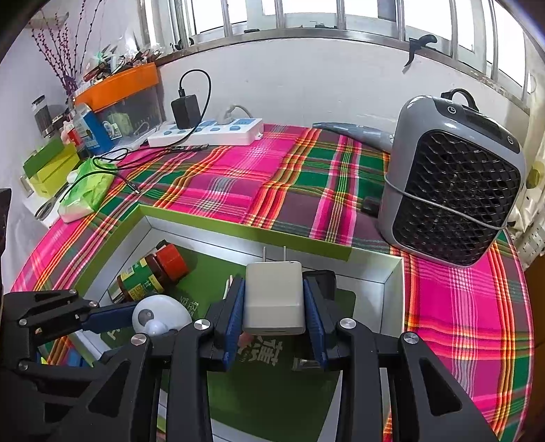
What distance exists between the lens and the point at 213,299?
0.149 metres

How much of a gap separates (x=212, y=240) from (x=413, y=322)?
0.582 ft

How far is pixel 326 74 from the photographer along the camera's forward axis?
396mm

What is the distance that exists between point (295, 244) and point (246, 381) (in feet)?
0.327

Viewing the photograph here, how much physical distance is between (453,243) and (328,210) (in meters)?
0.123

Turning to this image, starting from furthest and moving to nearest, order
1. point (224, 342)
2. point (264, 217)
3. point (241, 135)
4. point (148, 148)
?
point (148, 148)
point (241, 135)
point (264, 217)
point (224, 342)

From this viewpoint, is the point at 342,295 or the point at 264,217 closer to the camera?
the point at 342,295

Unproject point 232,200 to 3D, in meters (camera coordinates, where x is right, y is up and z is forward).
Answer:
(-0.043, 0.023, 0.232)

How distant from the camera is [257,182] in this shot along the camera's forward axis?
24.7 centimetres

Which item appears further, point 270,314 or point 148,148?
point 148,148

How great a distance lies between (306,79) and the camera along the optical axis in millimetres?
419

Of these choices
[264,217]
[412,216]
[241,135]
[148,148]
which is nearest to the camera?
[412,216]

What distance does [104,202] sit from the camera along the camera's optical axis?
0.878 feet

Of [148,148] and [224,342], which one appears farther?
[148,148]

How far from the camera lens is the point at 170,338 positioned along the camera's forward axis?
0.234ft

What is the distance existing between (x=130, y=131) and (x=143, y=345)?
625 mm

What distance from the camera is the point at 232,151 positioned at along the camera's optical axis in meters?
0.326

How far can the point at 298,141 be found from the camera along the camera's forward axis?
1.118 ft

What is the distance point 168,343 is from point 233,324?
0.096 ft

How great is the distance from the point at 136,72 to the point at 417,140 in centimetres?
63.6

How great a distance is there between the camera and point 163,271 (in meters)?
0.142

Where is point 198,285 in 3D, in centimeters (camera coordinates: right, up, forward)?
(-5.9, -5.1, 15.8)

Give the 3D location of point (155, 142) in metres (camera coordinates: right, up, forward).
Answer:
(-0.252, 0.172, 0.392)
